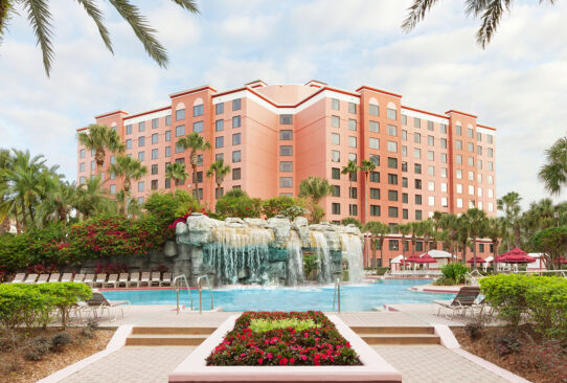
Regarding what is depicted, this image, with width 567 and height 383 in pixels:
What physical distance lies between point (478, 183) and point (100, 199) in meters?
59.1

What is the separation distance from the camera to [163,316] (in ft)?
38.7

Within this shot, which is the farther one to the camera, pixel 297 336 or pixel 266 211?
pixel 266 211

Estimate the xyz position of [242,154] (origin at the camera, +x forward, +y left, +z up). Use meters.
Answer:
(63.64, 5.34, 4.85)

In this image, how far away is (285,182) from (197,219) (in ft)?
133

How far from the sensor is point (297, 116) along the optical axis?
228 feet

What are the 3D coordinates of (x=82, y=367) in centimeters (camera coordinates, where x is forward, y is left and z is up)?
(756, 304, -266)

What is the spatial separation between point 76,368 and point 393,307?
9545 mm

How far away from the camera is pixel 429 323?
10.4 metres

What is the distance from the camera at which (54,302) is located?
905cm

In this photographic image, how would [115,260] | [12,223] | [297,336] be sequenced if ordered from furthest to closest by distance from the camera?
[12,223] > [115,260] > [297,336]

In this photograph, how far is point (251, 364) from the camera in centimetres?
513

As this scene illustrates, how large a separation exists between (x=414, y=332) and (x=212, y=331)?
404cm

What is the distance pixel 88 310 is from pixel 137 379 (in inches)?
228

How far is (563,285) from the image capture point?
8533 millimetres

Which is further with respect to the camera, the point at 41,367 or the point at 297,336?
the point at 41,367

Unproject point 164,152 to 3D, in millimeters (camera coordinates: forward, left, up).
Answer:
(72627, 17542, 5843)

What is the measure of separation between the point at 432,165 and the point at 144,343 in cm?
6879

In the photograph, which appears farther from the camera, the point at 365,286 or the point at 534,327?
the point at 365,286

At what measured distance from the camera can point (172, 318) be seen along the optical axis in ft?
37.2

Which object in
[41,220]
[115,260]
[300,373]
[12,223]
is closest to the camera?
[300,373]

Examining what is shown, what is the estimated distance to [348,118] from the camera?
64.1m

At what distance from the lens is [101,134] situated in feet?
146
